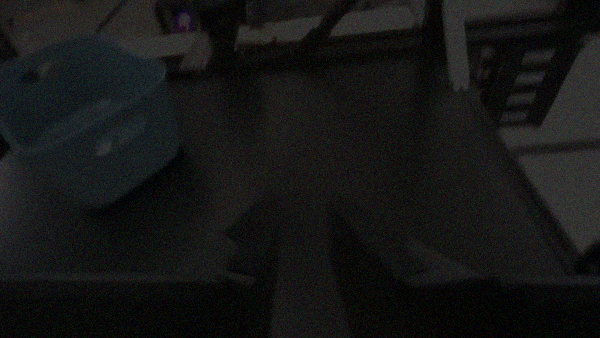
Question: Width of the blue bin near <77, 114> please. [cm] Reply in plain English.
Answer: Around 20.4 centimetres across.

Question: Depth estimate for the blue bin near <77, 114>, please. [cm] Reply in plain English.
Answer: 61.8 centimetres, roughly.

